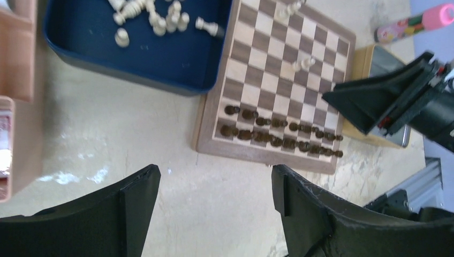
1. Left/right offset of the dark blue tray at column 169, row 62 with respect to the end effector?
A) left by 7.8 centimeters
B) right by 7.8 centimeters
A
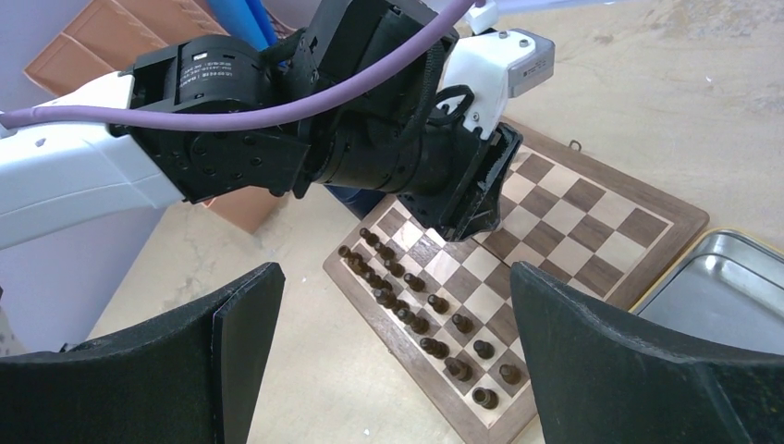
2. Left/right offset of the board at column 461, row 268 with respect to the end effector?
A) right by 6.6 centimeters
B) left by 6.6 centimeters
A
